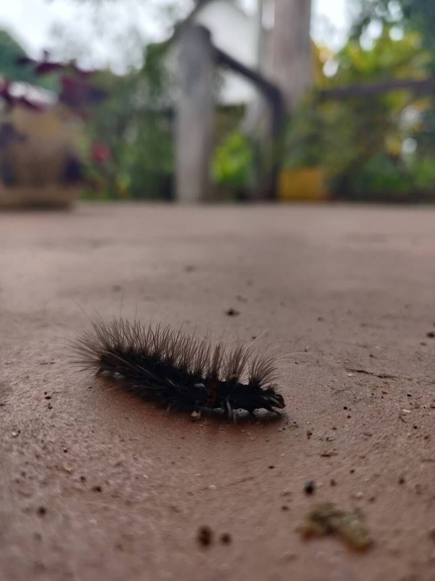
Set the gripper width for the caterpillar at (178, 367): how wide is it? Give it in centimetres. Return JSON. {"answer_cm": 1.3}
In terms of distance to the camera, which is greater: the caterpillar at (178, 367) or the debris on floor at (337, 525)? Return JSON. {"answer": "caterpillar"}
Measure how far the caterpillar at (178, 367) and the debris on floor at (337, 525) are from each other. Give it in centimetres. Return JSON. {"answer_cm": 4.6}
